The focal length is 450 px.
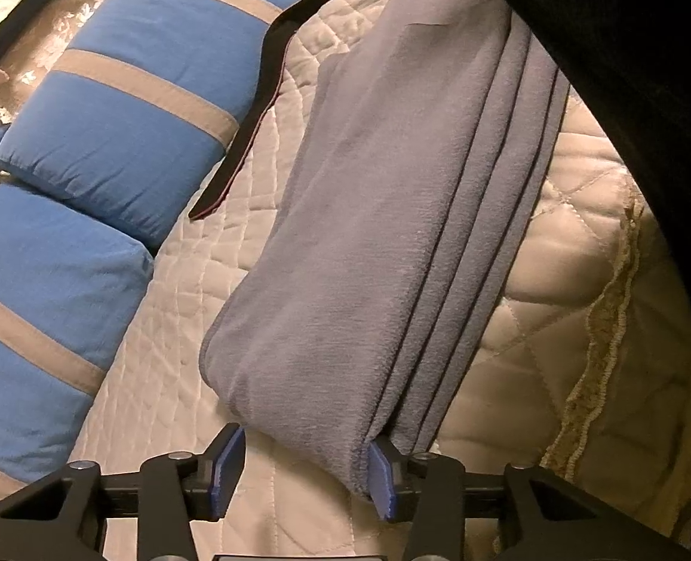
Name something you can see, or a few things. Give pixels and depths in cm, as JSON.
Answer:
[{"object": "quilted beige bedspread", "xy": [194, 302], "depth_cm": 38.3}, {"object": "dark belt-like strap", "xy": [254, 110], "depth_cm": 56.9}, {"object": "grey-blue fleece garment", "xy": [361, 265], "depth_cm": 19.0}]

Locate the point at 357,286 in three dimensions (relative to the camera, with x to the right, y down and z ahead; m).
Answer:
(0.005, 0.002, 0.185)

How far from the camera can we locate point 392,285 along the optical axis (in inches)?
6.66

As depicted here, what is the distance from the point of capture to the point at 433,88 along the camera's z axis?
0.756 ft

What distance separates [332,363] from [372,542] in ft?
0.231

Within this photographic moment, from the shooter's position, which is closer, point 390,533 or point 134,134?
point 390,533

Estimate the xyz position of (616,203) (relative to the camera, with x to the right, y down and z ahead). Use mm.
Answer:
(109, -34, 154)

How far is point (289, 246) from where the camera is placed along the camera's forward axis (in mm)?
246

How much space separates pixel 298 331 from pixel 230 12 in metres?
0.626

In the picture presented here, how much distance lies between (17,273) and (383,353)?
1.802 feet

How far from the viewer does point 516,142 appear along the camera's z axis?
0.609 feet

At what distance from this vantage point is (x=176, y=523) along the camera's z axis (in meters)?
0.066

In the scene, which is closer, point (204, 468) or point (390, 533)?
point (204, 468)

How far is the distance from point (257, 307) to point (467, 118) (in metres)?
0.143

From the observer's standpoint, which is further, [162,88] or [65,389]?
[162,88]

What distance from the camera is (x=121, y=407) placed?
0.425 metres

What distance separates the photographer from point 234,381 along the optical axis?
21.1 cm

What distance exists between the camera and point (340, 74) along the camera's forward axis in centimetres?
34.9
